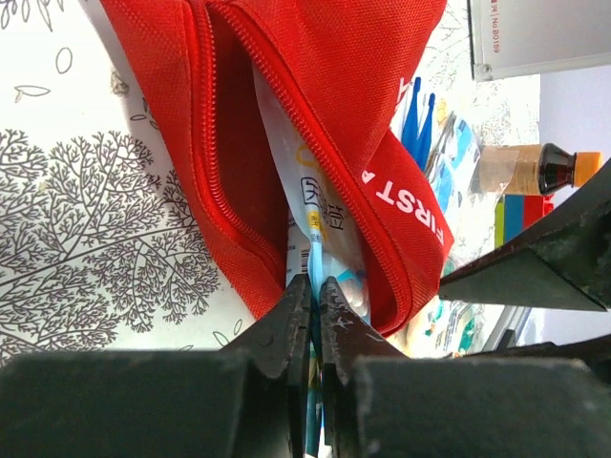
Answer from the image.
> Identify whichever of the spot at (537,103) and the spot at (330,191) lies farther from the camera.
The spot at (537,103).
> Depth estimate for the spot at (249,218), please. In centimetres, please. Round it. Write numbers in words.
Fifteen centimetres.
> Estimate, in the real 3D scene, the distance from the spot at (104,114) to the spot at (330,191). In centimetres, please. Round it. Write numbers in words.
Eight centimetres.
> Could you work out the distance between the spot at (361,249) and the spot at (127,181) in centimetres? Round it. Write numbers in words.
Nine centimetres.
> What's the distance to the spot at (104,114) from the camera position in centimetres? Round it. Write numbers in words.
Thirteen centimetres.
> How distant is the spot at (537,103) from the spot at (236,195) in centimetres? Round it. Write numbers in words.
Fifty-five centimetres.
